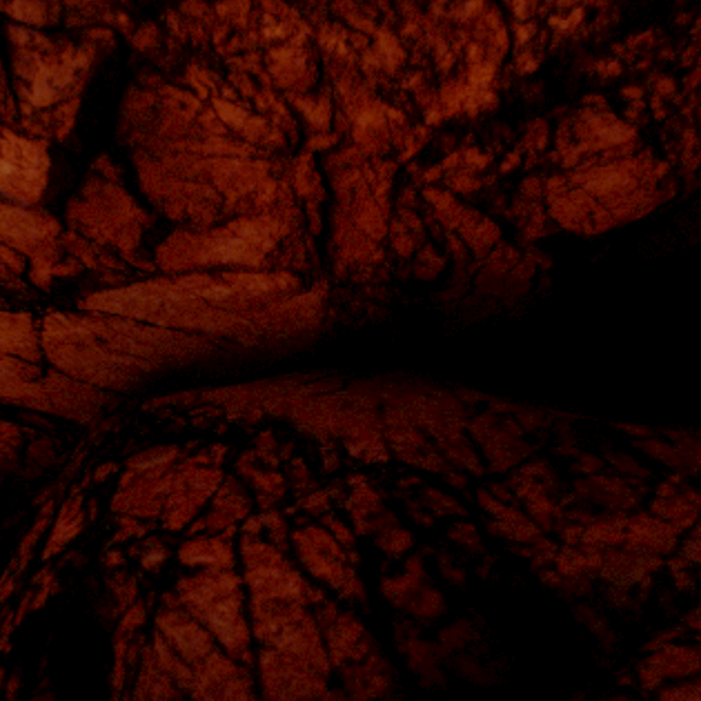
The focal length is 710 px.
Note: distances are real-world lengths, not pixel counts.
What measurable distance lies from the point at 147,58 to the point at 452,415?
422cm

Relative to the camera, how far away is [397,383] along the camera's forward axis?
25.6 ft

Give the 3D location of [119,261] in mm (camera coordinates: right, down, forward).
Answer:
(-2626, -1016, 7946)

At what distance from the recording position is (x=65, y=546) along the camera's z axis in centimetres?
672

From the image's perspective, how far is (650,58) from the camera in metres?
6.08

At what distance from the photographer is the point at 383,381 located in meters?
7.92

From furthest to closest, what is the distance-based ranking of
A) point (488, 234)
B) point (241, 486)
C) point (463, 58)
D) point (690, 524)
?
1. point (488, 234)
2. point (241, 486)
3. point (463, 58)
4. point (690, 524)

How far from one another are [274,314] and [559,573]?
4289 millimetres

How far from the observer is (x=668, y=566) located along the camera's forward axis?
5.15m

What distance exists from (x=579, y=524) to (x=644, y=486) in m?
0.62

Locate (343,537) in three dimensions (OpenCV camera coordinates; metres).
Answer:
(-0.06, 1.46, 5.65)

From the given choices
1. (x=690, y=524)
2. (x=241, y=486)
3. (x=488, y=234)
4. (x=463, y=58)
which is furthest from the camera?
(x=488, y=234)

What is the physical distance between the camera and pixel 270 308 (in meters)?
8.19

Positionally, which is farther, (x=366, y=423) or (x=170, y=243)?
(x=170, y=243)

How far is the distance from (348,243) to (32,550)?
4.45m

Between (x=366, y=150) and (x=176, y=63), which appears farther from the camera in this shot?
(x=366, y=150)

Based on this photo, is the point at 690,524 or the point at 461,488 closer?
the point at 690,524

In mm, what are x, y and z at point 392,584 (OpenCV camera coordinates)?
(317, 1799, 5567)

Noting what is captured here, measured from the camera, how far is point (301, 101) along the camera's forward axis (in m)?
6.23

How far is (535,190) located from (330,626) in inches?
176

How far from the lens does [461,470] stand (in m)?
6.25

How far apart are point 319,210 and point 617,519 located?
395cm

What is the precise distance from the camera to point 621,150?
21.8ft
